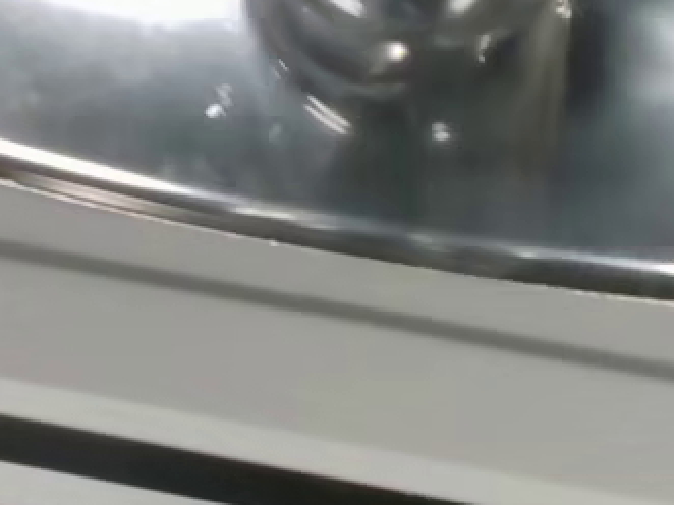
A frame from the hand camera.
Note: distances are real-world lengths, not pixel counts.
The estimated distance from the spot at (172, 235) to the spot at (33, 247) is 0.019 metres.
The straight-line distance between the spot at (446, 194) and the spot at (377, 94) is 0.017 metres.
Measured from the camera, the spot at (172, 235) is 0.176 metres away.
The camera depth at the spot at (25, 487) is 0.167 metres.
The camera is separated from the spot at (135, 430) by 0.166 metres.
